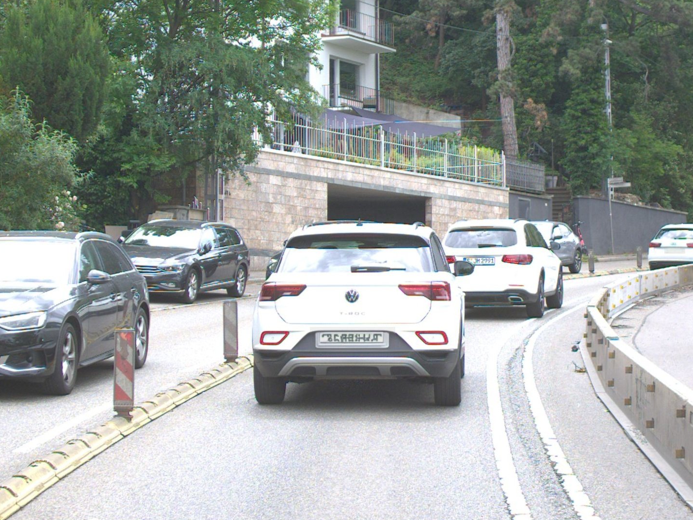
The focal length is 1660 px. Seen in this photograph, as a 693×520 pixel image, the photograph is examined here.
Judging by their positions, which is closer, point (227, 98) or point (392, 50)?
point (227, 98)

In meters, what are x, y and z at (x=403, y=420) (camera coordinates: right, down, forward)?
(0.46, 1.29, 13.42)

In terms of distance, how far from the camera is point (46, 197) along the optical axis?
30.1 meters

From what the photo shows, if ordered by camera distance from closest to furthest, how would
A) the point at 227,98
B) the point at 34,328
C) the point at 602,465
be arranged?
the point at 602,465, the point at 34,328, the point at 227,98

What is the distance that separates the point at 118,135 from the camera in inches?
1394

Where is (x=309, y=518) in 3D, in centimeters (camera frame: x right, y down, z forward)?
(-20, 136, 880)

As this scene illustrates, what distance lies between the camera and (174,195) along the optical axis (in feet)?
133

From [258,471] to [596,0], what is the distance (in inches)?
2097

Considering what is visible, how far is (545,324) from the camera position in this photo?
25835 mm

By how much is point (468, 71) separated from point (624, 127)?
10527mm

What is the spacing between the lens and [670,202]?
241ft

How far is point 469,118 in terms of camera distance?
71.9 metres

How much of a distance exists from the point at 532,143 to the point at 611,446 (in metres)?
53.2

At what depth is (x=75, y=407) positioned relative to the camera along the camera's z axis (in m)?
14.1

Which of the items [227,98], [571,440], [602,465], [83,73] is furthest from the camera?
[227,98]

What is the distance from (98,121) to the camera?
3201 cm

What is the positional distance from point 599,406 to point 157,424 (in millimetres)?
4048

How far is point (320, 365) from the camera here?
43.1ft

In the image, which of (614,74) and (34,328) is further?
(614,74)

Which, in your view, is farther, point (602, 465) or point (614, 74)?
point (614, 74)

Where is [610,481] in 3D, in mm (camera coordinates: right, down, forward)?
(1603, 1340, 10109)

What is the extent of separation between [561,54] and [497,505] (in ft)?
192

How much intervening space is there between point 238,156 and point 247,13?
3548 millimetres
